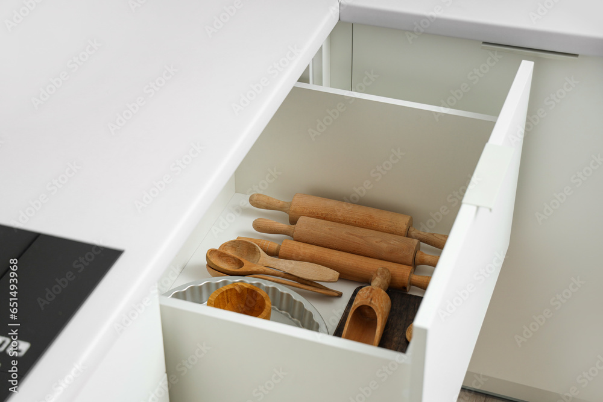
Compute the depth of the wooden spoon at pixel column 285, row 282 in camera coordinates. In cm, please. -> Around 163.5 centimetres.
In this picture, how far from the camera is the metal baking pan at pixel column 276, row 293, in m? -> Around 1.619 metres.
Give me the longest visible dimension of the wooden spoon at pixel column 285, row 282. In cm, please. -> Around 23.9 centimetres.
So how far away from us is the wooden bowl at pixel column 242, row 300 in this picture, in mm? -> Around 1557 millimetres.
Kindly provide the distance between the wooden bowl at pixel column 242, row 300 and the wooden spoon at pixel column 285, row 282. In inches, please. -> Around 4.2 inches.
